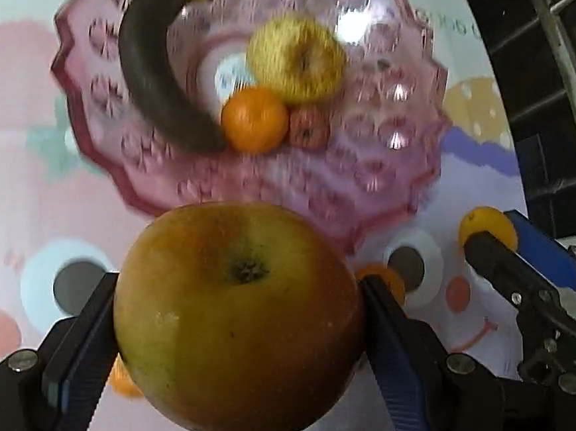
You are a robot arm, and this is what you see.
Determine whether the small orange near (256, 115) is wider than 3 cm. Yes.
